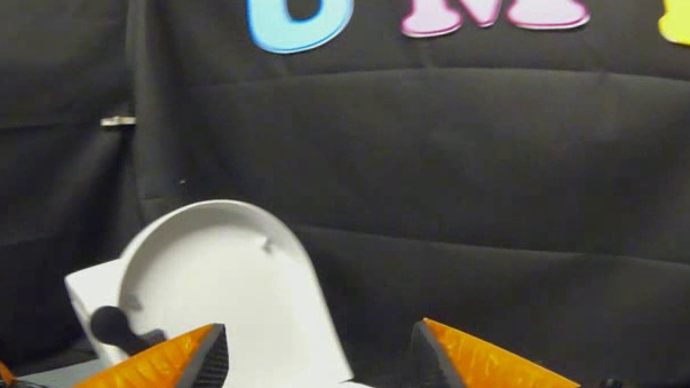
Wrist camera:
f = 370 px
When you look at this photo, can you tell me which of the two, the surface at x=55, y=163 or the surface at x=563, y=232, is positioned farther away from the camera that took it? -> surface at x=55, y=163
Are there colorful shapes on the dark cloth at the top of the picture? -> Yes, there are colorful letter-like shapes along the top of the cloth.
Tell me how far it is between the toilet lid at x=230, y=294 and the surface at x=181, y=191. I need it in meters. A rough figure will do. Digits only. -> 0.80
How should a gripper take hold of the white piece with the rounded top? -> Gently, by its thin rim
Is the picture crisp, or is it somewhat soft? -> The picture is somewhat soft, with blurry edges and little fine detail.
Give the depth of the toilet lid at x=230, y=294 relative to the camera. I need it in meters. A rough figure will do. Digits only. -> 0.48
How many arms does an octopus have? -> An octopus has eight arms.
